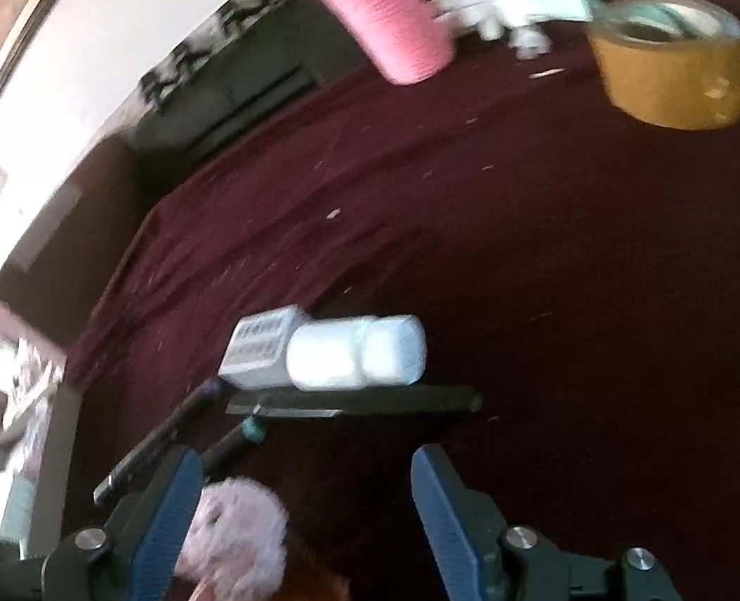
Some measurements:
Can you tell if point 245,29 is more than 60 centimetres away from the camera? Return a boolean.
true
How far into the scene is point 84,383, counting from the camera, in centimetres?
about 41.7 centimetres
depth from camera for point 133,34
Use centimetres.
about 126.3 centimetres
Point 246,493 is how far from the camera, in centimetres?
about 15.3 centimetres
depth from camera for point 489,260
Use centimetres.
about 21.2 centimetres
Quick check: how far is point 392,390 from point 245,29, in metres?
about 1.477 metres
